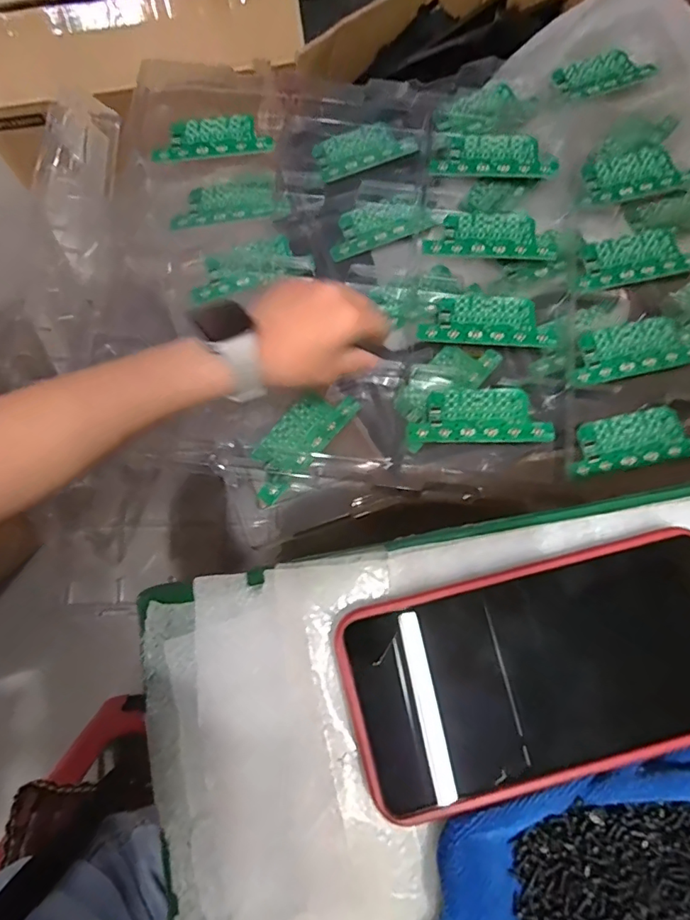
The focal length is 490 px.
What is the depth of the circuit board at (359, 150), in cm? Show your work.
Endpoints: (318, 169), (416, 135)
Actual size ≈ 12.1 cm
Apparent size = sqrt((416 - 318)^2 + (169 - 135)^2) = 104 px
Distance from the camera = focal length * actual size / apparent size = 490 * 12.1 / 104 = 57.0 cm
